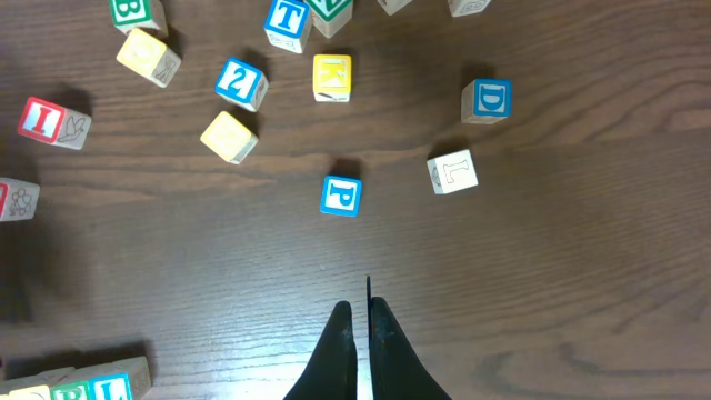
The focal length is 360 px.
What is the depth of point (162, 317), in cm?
31.3
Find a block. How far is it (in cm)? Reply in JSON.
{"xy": [147, 56], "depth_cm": 28.2}
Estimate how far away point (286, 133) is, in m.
0.319
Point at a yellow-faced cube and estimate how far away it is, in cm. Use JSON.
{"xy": [228, 138], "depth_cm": 28.6}
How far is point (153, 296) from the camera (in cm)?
31.3
